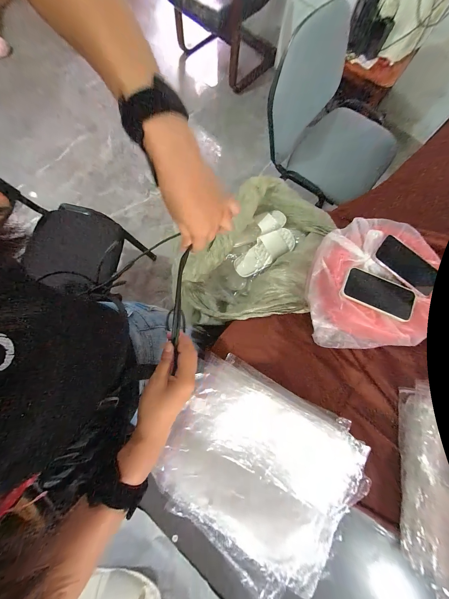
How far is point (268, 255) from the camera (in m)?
0.729
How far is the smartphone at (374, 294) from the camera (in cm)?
48.5
